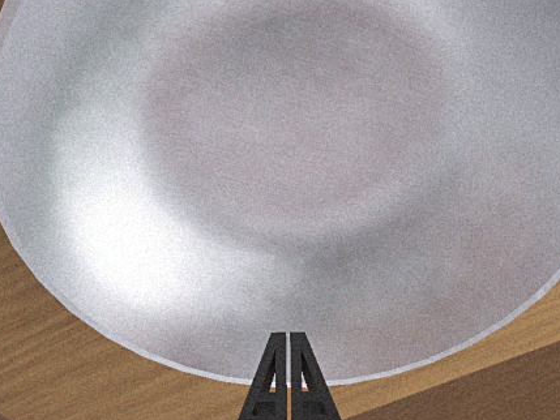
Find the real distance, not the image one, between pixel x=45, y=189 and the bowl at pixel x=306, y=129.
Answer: around 8.2 cm
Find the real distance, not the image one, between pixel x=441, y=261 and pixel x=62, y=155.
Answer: around 12.9 cm
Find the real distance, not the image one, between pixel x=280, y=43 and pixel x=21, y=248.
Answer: around 9.5 cm
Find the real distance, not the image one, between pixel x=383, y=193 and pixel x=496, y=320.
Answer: around 5.6 cm
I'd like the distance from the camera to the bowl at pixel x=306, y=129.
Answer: around 20.5 cm
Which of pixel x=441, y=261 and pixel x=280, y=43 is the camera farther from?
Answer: pixel x=441, y=261
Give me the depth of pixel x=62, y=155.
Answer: around 18.6 cm
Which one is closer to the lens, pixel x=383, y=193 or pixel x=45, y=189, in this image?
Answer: pixel x=45, y=189
